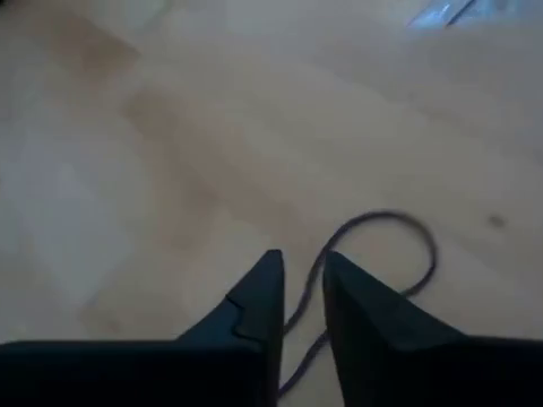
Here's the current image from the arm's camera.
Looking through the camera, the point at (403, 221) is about 14.3 cm away.
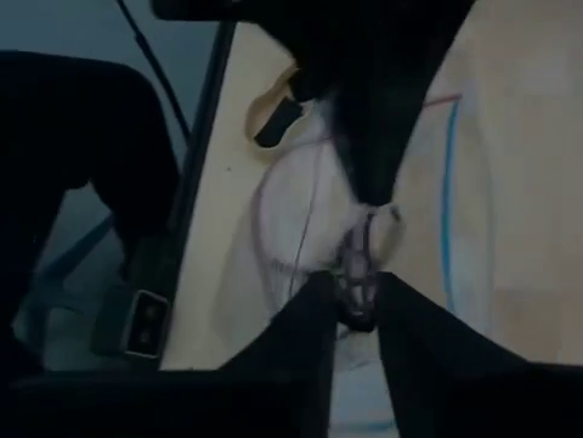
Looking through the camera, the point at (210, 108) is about 39.7 cm away.
